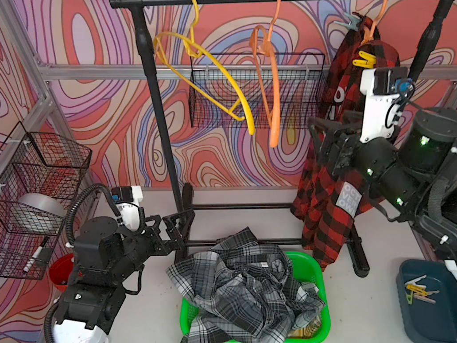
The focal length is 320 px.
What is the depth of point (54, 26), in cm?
83.5
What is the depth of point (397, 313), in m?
0.923
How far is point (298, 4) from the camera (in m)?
0.817
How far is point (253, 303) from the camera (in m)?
0.757
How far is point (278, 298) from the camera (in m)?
0.811
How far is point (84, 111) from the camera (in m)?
1.007
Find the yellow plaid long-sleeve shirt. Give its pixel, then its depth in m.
(302, 333), 0.838 m
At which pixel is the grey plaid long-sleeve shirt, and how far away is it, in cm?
(243, 290), 76.9 cm
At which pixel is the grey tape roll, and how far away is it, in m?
(36, 210), 0.701 m
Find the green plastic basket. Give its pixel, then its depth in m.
(307, 268), 0.922 m
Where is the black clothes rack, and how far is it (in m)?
(135, 0), 0.578 m
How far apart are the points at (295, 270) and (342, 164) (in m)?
0.510
